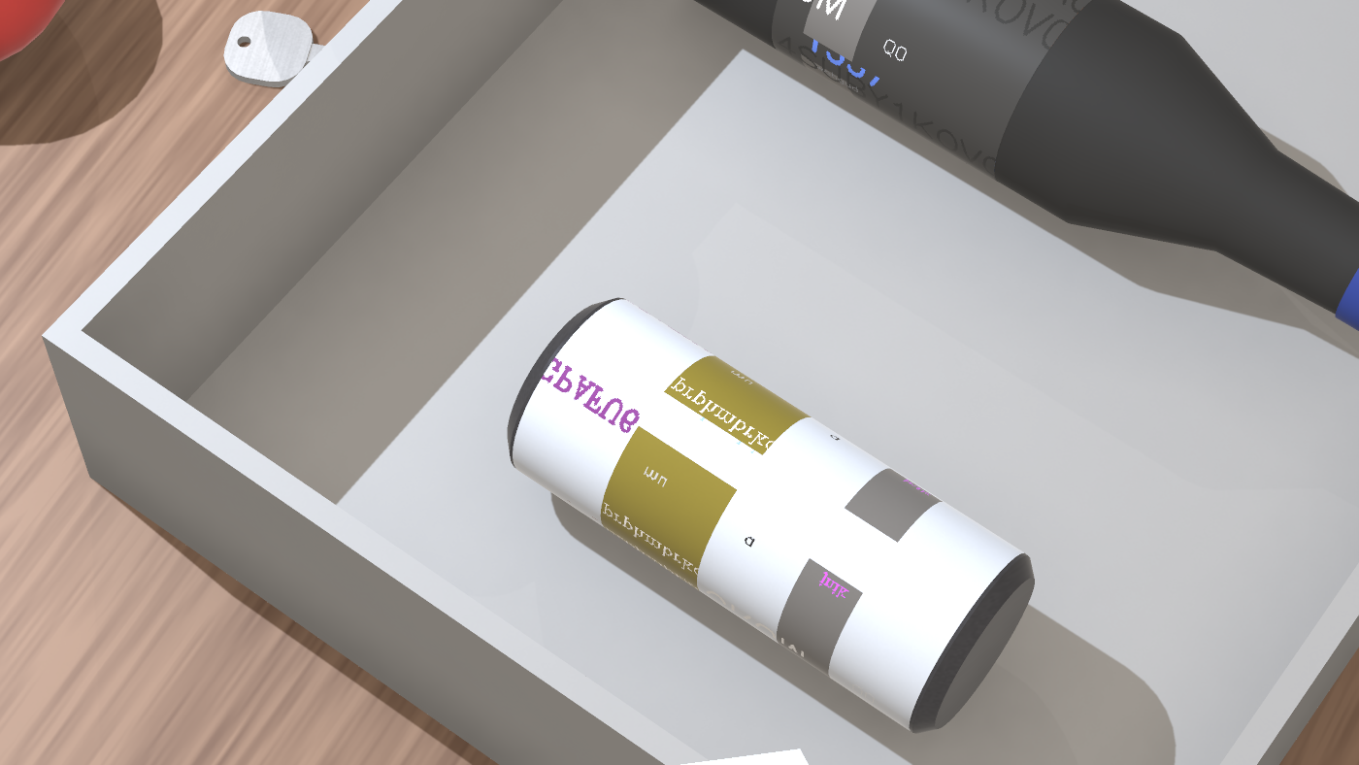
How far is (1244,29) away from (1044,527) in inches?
7.02

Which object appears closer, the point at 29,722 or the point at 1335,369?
the point at 29,722

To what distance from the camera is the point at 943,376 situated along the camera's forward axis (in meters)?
0.812

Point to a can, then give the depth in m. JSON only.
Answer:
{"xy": [769, 513], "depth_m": 0.733}

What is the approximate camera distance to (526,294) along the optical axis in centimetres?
82.3

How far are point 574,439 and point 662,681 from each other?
0.069 meters

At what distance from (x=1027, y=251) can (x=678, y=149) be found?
0.340ft

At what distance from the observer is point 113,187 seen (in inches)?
33.14

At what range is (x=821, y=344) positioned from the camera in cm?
81.6

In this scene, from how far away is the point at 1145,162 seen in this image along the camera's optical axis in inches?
31.10

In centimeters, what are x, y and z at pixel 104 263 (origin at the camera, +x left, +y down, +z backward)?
(16.1, -3.3, -82.9)

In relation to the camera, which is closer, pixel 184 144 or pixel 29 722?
pixel 29 722

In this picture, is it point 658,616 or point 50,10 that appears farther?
point 50,10

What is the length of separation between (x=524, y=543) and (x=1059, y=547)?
0.466 ft

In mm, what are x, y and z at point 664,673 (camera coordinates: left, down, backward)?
(4, 75, -766)

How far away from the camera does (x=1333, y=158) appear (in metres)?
0.849

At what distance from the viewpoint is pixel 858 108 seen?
0.855 meters

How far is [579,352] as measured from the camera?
2.468 feet
